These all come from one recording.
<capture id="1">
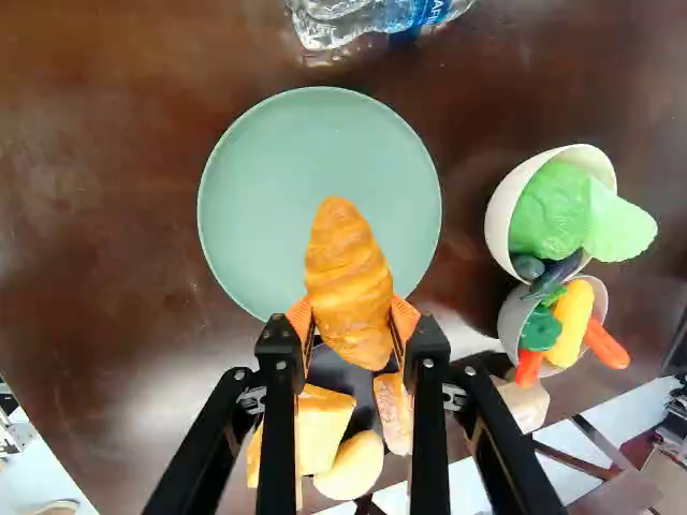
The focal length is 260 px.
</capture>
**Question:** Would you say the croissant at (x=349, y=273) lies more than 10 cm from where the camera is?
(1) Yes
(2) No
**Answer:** 1

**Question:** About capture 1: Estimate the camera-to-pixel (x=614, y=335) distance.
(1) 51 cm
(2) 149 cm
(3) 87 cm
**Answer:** 1

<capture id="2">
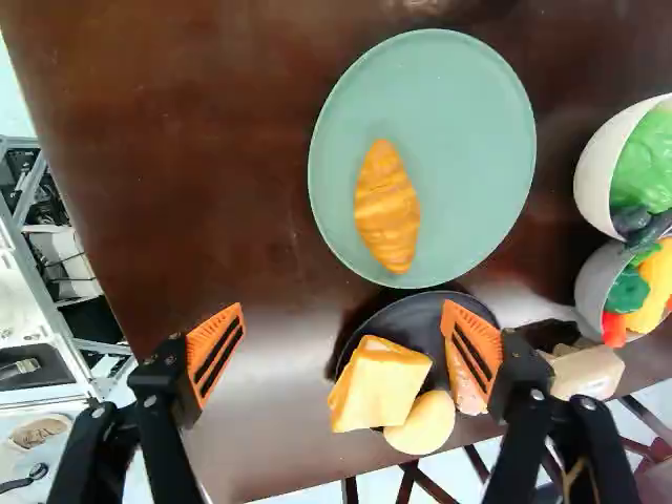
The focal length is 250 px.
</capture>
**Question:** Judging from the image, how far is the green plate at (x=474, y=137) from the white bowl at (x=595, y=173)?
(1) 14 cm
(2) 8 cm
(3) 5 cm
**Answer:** 1

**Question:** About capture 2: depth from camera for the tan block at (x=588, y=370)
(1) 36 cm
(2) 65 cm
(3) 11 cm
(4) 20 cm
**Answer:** 1

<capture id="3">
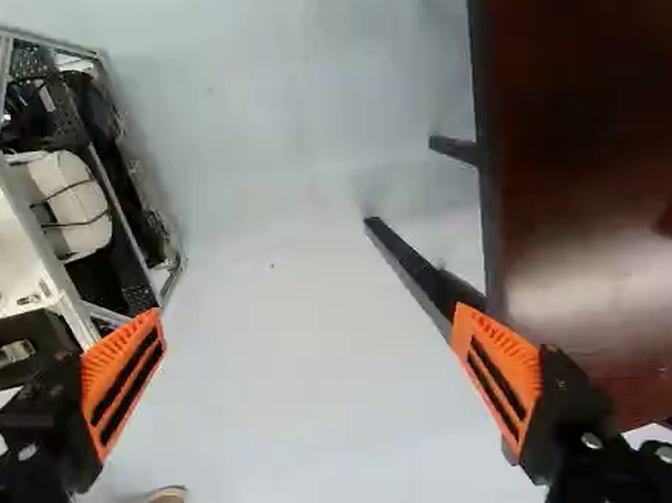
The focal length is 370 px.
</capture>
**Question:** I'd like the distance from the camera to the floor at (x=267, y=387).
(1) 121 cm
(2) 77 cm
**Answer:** 1

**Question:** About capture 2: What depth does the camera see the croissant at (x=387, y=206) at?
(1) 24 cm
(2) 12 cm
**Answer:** 1

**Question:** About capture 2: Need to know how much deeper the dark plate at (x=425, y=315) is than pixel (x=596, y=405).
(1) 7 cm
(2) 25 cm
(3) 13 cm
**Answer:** 2

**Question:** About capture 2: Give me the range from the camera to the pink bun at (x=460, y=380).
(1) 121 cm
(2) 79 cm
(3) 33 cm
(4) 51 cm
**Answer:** 3

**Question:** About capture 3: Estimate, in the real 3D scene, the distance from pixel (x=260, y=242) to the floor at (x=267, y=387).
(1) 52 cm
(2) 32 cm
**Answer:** 1

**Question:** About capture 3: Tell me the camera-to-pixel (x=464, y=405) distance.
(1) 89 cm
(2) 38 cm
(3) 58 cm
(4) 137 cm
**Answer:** 4

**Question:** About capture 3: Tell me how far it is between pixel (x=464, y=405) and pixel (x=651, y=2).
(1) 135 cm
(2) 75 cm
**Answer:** 1

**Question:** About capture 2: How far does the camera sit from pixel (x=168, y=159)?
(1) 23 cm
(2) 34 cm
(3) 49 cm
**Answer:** 1

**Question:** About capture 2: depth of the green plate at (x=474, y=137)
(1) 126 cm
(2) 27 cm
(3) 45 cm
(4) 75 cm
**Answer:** 2

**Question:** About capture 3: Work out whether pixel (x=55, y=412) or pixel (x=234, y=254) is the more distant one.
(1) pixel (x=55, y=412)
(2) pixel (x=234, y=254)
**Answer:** 2

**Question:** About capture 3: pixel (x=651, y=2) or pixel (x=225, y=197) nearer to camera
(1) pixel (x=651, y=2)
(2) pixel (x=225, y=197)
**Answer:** 1

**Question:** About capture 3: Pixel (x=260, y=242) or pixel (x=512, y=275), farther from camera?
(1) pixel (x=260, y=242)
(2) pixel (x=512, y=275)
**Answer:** 1

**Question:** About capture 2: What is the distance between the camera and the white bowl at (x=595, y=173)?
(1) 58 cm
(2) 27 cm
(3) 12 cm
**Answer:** 2

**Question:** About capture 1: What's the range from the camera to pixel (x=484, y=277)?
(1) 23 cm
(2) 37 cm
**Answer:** 2

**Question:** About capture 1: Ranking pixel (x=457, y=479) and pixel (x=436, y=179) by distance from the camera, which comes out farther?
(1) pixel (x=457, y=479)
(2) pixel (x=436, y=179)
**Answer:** 1

